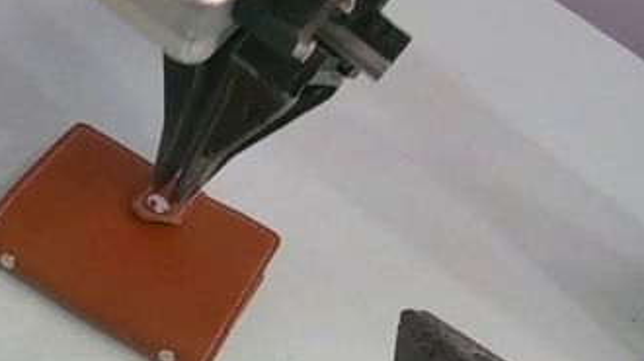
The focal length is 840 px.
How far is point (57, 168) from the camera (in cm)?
35.2
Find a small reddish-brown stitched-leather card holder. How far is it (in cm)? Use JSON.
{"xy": [157, 281], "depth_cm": 33.4}
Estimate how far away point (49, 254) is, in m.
0.33
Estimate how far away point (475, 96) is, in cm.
51.8
